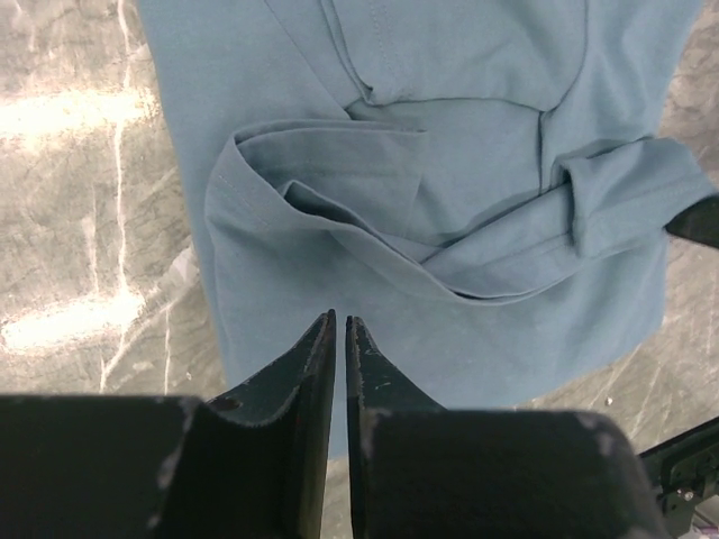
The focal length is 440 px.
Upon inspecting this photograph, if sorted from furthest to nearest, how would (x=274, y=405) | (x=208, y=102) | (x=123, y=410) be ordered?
(x=208, y=102), (x=274, y=405), (x=123, y=410)

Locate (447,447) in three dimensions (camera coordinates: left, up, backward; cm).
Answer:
(-0.7, -1.3, -3.2)

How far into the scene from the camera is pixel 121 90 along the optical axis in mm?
187

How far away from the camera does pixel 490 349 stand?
10.64 inches

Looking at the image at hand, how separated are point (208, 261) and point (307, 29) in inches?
4.64

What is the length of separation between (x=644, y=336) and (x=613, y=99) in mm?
172

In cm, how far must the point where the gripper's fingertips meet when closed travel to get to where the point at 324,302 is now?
7.4

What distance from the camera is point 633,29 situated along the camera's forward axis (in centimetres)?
25.4

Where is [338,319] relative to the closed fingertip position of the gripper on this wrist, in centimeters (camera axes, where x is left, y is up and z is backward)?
(0.4, -0.7, -7.9)

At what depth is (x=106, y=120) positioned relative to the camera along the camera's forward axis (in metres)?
0.188

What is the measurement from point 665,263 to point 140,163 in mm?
326

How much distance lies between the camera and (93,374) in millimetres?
214

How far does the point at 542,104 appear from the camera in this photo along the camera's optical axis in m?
0.253

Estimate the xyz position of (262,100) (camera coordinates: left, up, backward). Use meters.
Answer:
(0.044, 0.079, -0.201)

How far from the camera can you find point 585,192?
0.817 ft

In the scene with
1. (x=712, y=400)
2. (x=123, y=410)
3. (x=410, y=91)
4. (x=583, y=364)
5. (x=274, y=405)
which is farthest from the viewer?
(x=712, y=400)

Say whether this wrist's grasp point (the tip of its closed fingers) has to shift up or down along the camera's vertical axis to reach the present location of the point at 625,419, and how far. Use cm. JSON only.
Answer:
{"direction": "down", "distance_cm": 10.9}

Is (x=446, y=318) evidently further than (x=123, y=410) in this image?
Yes

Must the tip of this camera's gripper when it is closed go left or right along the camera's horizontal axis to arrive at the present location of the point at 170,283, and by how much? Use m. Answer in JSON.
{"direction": "left", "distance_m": 0.086}

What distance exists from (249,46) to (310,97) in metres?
0.034

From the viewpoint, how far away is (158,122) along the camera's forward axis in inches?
7.72

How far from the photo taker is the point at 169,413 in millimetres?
33

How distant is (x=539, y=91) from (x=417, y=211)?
9.9 centimetres

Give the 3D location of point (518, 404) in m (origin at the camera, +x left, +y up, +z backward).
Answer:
(-0.107, -0.088, -0.292)

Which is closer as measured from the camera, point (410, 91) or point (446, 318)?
point (410, 91)

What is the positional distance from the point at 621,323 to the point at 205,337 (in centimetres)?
26.5

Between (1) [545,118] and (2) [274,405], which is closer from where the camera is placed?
(2) [274,405]
